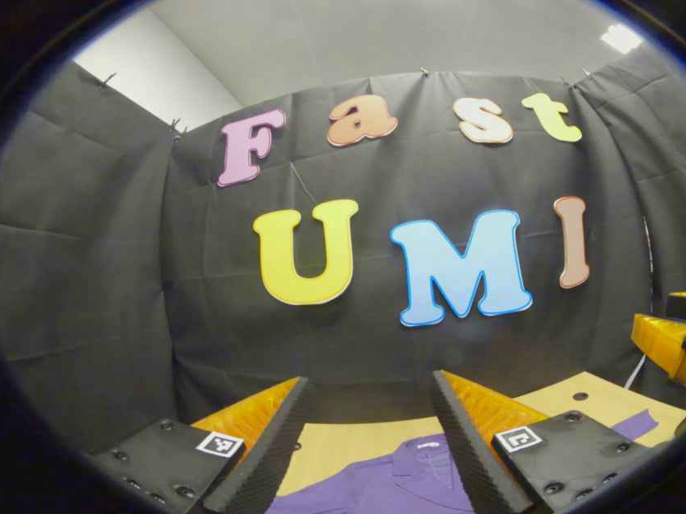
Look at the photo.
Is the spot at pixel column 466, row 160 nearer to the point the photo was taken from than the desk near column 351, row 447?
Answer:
no
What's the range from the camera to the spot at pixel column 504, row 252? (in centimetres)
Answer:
65.6 cm
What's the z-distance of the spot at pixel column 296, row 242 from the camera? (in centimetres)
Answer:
80.9 cm
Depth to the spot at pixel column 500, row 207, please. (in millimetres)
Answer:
677 mm
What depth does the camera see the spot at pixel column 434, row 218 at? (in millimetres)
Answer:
721 mm
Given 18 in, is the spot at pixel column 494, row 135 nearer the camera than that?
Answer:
no
